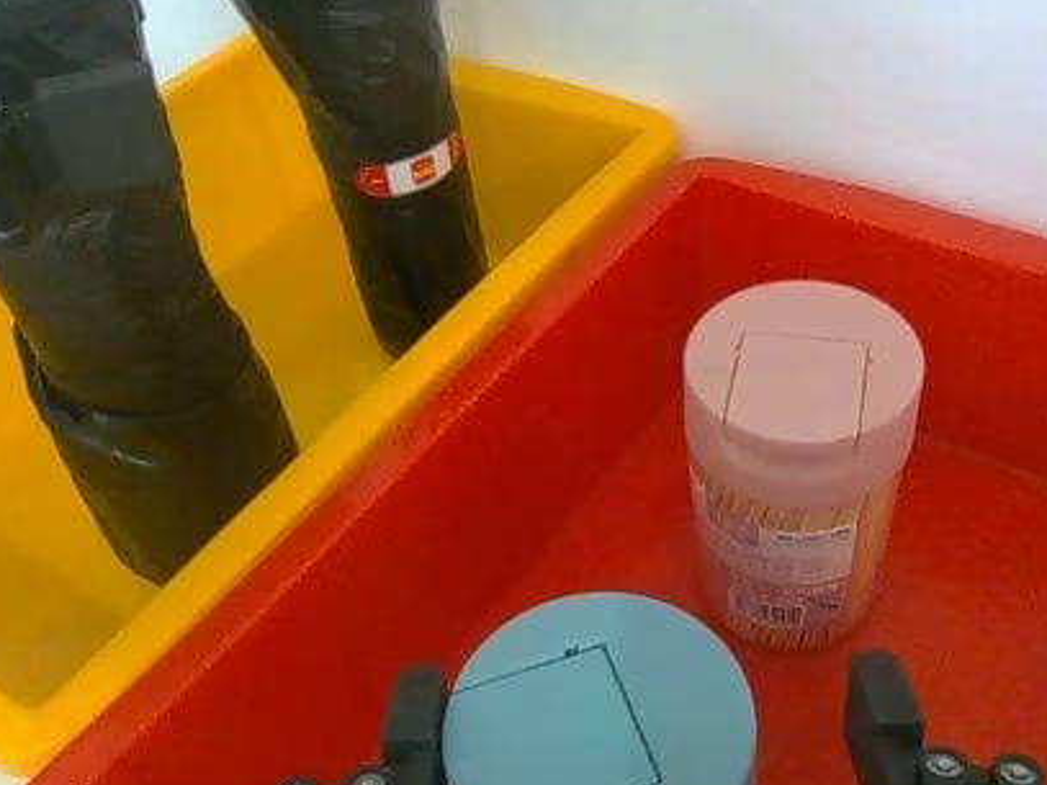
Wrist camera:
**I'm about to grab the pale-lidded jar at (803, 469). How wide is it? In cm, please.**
4.6 centimetres.

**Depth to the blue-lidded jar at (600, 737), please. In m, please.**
0.147 metres.

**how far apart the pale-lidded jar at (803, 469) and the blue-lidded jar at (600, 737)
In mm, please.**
77 millimetres.

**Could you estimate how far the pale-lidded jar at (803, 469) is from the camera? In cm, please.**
20.1 centimetres.

